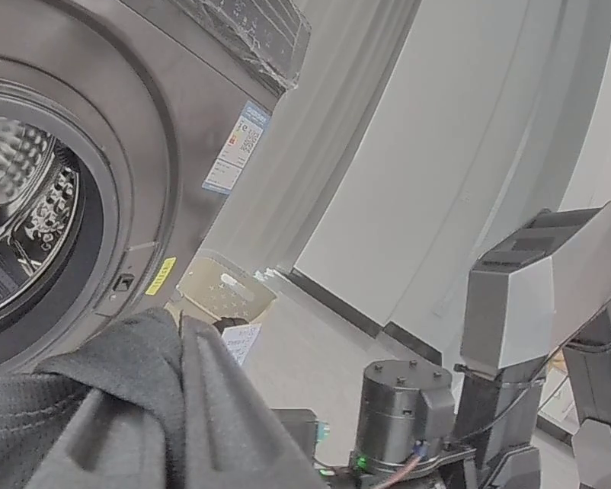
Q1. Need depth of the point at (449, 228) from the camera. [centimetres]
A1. about 256.8 centimetres

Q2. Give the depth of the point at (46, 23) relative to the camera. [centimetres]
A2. about 18.6 centimetres

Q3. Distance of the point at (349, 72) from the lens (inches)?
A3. about 75.3 inches

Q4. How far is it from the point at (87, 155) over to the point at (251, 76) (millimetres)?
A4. about 197 millimetres

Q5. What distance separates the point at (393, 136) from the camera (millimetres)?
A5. about 2534 millimetres

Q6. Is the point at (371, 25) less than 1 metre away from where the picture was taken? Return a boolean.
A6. false

